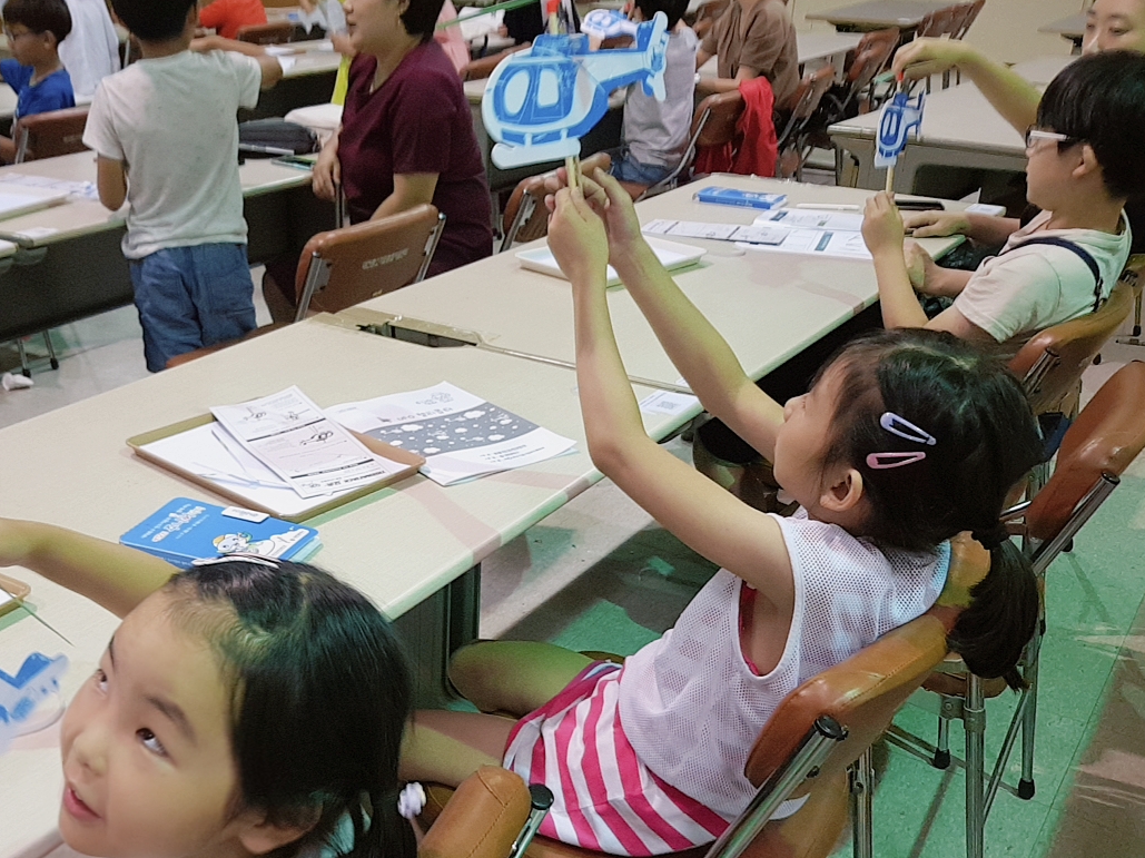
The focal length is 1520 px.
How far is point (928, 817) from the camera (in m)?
1.972
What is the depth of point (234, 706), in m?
0.937
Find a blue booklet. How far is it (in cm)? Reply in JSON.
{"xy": [218, 533], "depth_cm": 140.5}
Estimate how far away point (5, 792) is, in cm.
110.8
